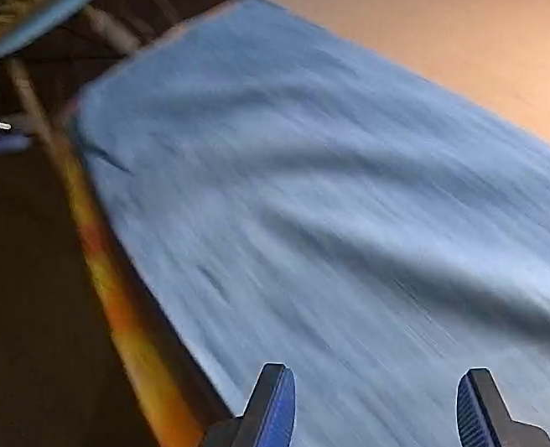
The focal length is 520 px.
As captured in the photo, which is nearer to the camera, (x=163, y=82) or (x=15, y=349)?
(x=163, y=82)

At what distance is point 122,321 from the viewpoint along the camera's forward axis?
0.296 meters

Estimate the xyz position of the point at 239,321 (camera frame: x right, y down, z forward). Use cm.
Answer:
(-1.9, 4.9, 26.3)

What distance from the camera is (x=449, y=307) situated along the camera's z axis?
229 mm

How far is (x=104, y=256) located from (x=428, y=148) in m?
0.223

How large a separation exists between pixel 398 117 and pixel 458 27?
146 millimetres

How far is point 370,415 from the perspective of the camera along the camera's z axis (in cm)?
20.8

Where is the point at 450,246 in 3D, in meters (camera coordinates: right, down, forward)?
(0.088, 0.012, 0.252)

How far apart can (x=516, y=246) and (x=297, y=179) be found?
138mm

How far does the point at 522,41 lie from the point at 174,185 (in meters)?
0.291

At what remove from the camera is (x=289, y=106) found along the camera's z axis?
1.220 feet

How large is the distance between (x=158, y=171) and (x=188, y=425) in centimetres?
19.2

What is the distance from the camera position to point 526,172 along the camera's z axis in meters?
0.266

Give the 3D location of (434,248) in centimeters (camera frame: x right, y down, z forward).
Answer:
(8.0, 1.3, 25.4)

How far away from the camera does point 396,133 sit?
0.321 metres

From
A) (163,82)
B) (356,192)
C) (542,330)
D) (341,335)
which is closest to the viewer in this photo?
(542,330)

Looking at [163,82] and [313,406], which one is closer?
[313,406]

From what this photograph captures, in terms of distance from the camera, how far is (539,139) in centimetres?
28.1

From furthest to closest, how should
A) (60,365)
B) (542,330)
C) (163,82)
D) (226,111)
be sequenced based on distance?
(60,365) → (163,82) → (226,111) → (542,330)

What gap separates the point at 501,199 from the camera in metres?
0.261

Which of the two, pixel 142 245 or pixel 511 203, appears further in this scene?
pixel 142 245

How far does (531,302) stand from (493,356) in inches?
1.29

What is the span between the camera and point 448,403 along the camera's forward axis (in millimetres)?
199
